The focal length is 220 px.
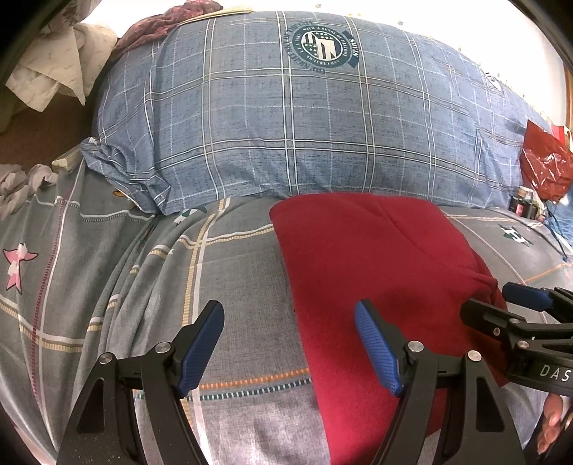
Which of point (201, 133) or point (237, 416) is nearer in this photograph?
point (237, 416)

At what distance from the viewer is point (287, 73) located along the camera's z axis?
324 mm

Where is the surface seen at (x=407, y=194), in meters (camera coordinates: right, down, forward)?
(0.247, -0.102, 0.411)

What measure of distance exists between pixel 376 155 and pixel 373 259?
0.964 ft

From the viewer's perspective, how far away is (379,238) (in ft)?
0.600

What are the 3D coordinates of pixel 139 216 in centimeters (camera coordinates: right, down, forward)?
(-26.1, -4.6, 32.0)

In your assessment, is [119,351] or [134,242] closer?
[119,351]

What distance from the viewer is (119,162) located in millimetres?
306

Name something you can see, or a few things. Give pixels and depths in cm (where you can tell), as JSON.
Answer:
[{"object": "large blue plaid pillow", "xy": [304, 132], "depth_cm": 35.9}, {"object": "red plastic bag", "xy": [544, 168]}]

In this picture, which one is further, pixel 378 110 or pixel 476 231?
pixel 378 110

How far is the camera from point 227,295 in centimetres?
21.6

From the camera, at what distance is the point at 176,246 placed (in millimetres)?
263

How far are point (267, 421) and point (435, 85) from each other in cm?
63.3

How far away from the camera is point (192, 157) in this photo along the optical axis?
1.162 feet

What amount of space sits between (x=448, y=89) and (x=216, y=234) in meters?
0.590

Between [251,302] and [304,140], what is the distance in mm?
291

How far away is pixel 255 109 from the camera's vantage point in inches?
13.44

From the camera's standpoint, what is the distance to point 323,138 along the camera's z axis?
0.363m
